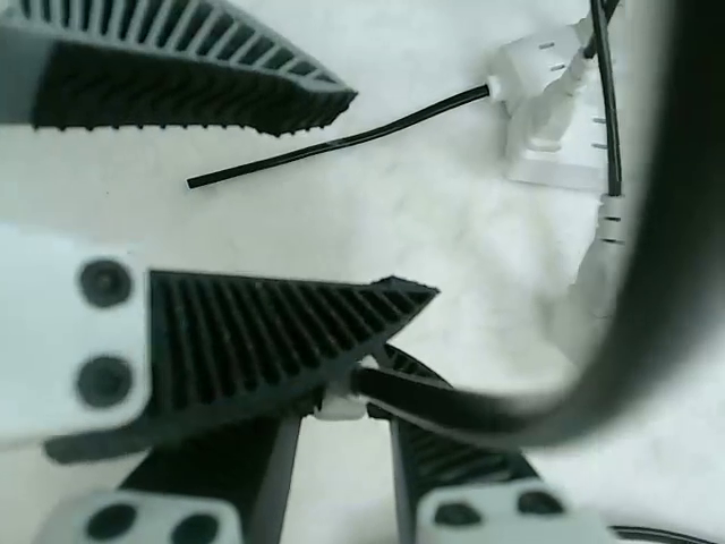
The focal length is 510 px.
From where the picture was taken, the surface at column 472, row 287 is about 19.5 cm away.
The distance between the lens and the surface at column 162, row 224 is 19.9 cm.
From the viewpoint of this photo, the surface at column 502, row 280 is 19.6 cm away.
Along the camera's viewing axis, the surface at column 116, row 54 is 6.9 cm out.
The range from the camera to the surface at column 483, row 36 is 22.9 cm.
